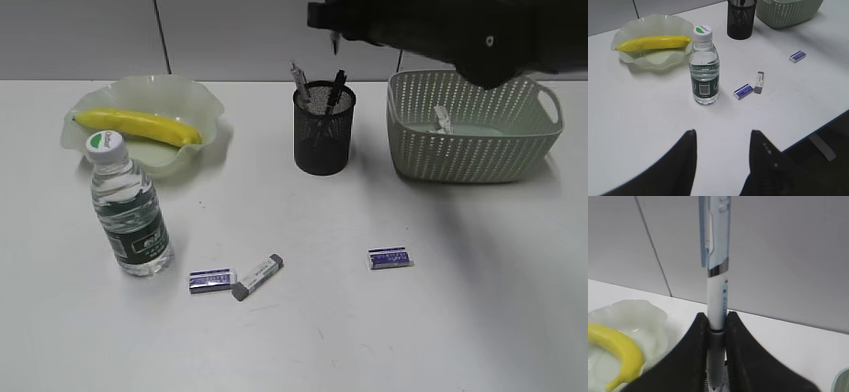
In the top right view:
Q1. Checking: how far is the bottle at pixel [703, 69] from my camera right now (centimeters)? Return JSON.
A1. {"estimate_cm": 36.4}

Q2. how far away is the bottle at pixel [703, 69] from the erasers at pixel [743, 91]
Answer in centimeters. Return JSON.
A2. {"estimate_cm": 12.9}

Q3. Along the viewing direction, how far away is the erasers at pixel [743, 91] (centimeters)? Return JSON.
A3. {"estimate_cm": 45.4}

